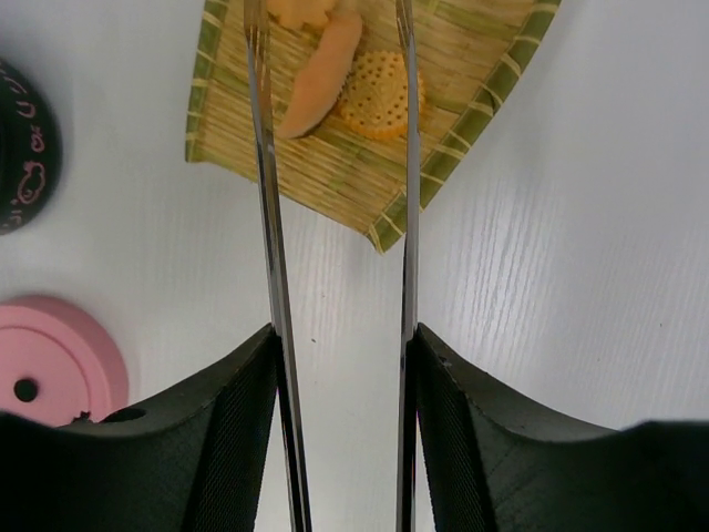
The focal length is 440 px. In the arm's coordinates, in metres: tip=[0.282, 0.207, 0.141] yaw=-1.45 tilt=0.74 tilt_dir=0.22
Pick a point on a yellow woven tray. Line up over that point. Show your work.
Yellow woven tray: pixel (476, 44)
Spot straight below the gripper: (364, 273)
Error right in the image ≈ 0.060 m
Error up in the image ≈ 0.127 m
Image right, in the arm's axes = (cos(yaw), sin(yaw)) = (cos(-1.45), sin(-1.45)) = (0.121, -0.993)
Image up, in the arm's axes = (-sin(yaw), cos(yaw)) = (0.993, 0.121)
Move = error right × image right + error up × image up = 0.060 × (0.121, -0.993) + 0.127 × (0.993, 0.121) = (0.133, -0.044) m
Goal = tip + move = (0.282, 0.207) + (0.133, -0.044) = (0.415, 0.163) m
Distance to move = √(0.133² + (-0.044)²) = 0.140 m
Already lined up (within 0.02 m)? 0.140 ≥ 0.02, so no
